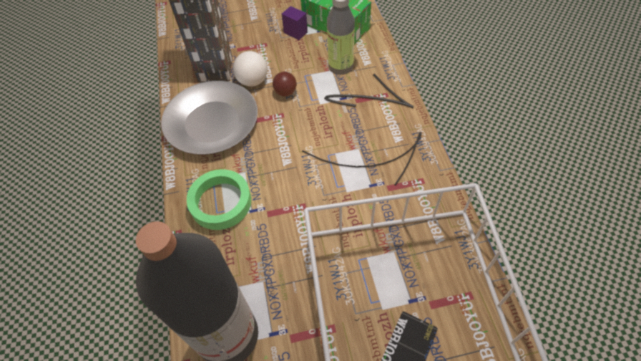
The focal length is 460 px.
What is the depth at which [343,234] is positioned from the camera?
736mm

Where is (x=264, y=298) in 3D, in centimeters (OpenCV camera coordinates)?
(-8.3, 17.4, 68.3)

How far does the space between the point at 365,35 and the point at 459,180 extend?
404mm

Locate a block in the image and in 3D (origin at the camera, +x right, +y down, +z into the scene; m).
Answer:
(295, 23), at (-0.053, -0.328, 0.962)

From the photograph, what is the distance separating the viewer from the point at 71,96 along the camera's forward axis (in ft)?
6.087

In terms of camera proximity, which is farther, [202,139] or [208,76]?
[208,76]

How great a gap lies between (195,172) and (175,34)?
15.13 inches

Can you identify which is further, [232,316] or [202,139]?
[202,139]

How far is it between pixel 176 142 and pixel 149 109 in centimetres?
107.2

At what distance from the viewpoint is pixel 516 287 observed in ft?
1.933

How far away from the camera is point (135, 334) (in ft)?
4.334

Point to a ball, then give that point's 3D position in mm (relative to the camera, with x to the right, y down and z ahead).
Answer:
(284, 84), at (-68, -181, 869)

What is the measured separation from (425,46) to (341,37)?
1.194 meters

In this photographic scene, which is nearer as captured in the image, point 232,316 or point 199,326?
point 199,326

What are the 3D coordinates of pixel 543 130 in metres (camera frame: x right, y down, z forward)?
(0.808, -0.183, 1.671)

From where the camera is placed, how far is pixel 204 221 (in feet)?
2.398

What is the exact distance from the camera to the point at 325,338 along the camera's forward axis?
0.563 m

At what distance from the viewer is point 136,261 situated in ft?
4.749

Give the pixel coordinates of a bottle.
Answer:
[194, 293]

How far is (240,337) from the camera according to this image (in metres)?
0.572
